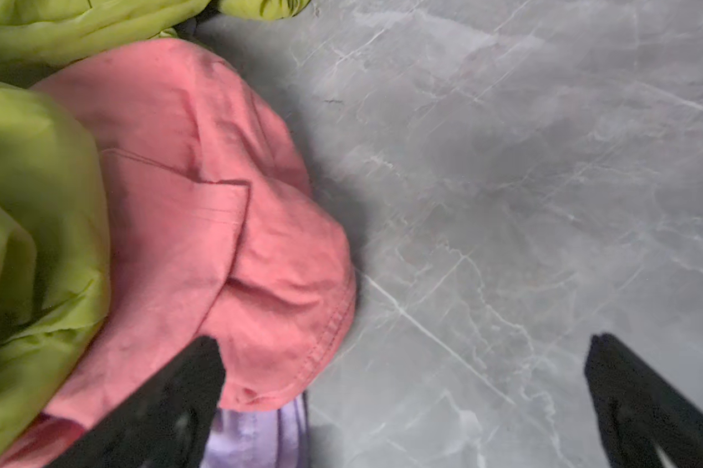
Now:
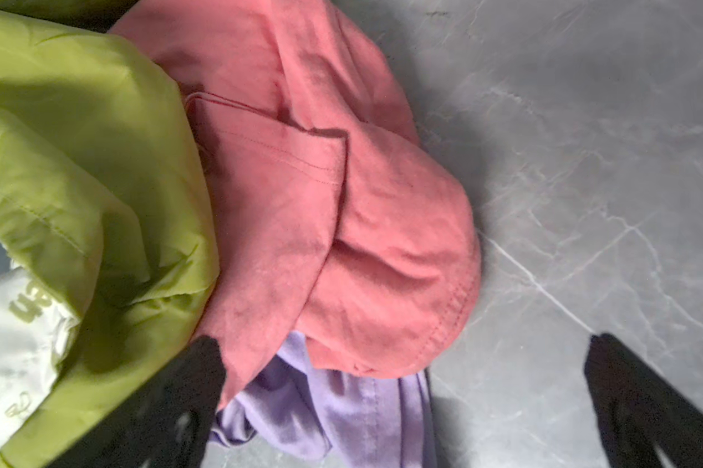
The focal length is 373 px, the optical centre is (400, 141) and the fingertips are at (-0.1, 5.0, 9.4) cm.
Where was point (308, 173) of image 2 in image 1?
[211, 218]
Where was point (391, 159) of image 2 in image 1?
[286, 204]
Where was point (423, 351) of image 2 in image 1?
[302, 370]
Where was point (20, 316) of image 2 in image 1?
out of view
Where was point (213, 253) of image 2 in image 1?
[107, 291]
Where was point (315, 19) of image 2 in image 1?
[232, 95]
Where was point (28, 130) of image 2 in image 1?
out of view
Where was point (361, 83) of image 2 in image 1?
[266, 147]
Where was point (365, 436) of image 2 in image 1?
out of view
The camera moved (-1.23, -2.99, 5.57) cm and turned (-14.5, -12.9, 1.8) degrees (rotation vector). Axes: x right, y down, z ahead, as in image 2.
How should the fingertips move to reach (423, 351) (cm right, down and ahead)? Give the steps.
Match in image 1: (302, 370)
Lens distortion: small
With the camera's turn undone = (302, 370) rotated by (14.5, 12.9, -1.8) degrees = (399, 252)
Parallax in y = 252 − 351 = -99 px
Pixels from centre = 252 − 141 = 111 px
Depth = (focal length × move down − pixels from centre × move ahead) ÷ parallax = (373 × (-2.99) − 111 × 5.57) ÷ (-99) = (-1115.27 − 618.27) ÷ (-99) = -1733.54 ÷ (-99) = 17.5 cm
Right of the camera ≈ 1.1 cm
Down from the camera ≈ 9.2 cm
Offset = (right, down, depth) − fingertips = (1.1, 9.2, 17.5) − (-0.1, 5.0, 9.4) = (1.2, 4.2, 8.1) cm
Is that point where the fingertips would close? no
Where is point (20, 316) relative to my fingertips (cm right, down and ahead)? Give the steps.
Match in image 1: out of view, so can't triangulate
Depth ≈ 14.3 cm
Right of the camera ≈ -14.7 cm
Down from the camera ≈ 6.3 cm
Offset = (right, down, depth) − fingertips = (-14.7, 6.3, 14.3) − (-0.1, 5.0, 9.4) = (-14.6, 1.3, 4.9) cm
Is that point where the fingertips would close? no
